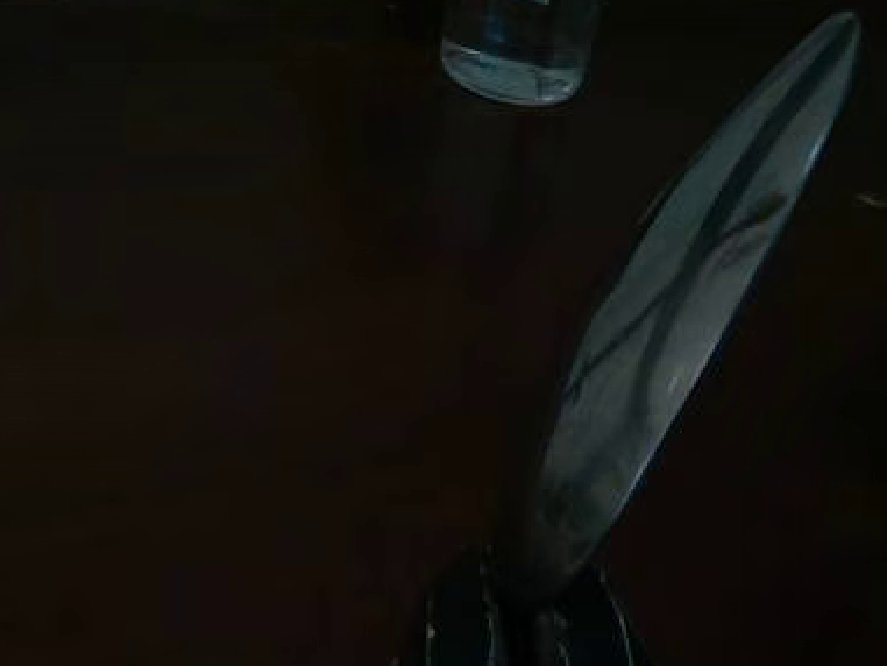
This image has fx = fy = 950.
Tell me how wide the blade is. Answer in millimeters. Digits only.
10

